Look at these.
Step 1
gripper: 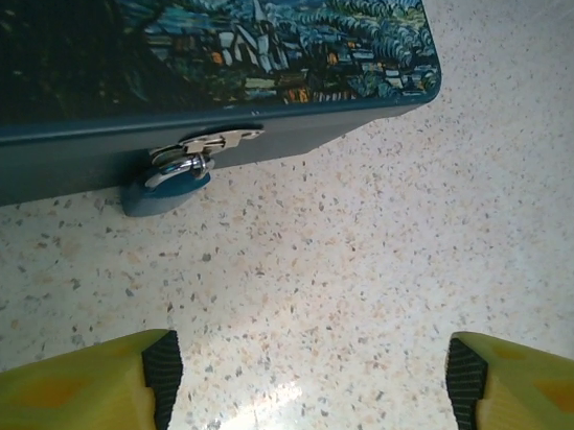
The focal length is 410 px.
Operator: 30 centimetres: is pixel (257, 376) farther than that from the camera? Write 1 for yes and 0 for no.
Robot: 0
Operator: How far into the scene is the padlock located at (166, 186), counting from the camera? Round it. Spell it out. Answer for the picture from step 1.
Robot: Thirteen centimetres
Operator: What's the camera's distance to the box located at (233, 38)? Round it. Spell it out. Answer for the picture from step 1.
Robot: Nine centimetres
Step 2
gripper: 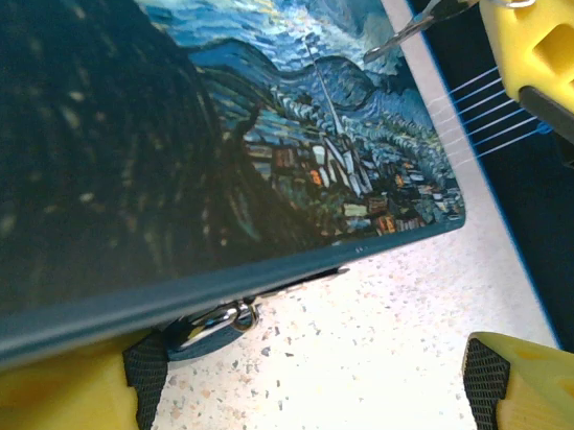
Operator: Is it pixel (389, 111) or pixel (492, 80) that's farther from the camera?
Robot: Pixel (492, 80)
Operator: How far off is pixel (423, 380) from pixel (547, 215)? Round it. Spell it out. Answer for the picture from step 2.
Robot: Forty-five centimetres
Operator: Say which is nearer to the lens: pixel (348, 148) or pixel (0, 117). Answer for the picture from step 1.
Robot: Pixel (0, 117)
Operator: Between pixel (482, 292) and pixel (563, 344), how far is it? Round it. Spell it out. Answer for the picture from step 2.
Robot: Thirty-one centimetres
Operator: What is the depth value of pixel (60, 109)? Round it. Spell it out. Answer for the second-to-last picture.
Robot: Seven centimetres
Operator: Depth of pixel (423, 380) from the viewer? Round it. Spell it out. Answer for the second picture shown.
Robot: Twenty-two centimetres
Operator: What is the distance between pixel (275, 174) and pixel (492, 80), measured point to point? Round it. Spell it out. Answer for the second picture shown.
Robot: Sixty-four centimetres
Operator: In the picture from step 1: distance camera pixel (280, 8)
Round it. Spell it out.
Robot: Ten centimetres
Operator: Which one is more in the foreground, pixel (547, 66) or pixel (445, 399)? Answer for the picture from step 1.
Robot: Pixel (445, 399)
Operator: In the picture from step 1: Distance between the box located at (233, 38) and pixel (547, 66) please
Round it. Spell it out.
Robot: Forty centimetres
